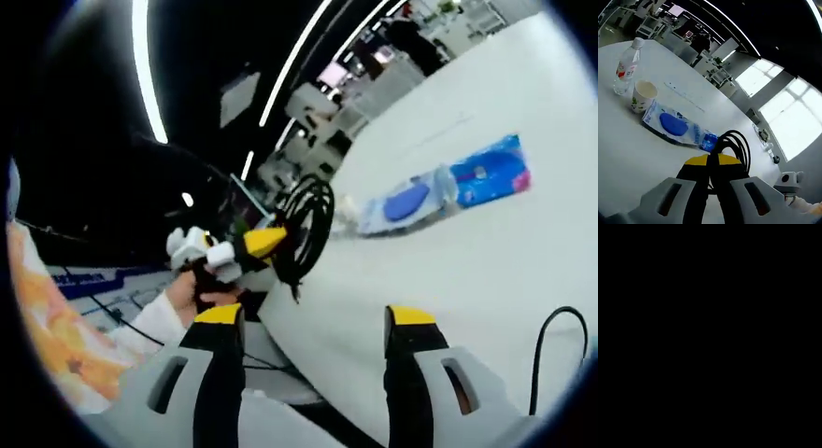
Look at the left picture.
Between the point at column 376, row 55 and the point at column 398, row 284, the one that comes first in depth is the point at column 398, row 284.
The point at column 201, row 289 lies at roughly 214mm from the camera.
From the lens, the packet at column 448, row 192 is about 231mm away.
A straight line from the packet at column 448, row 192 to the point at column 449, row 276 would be 122mm long.
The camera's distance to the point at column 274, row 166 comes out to 4742mm.
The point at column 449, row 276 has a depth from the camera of 184mm.
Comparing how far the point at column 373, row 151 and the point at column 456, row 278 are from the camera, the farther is the point at column 373, row 151.
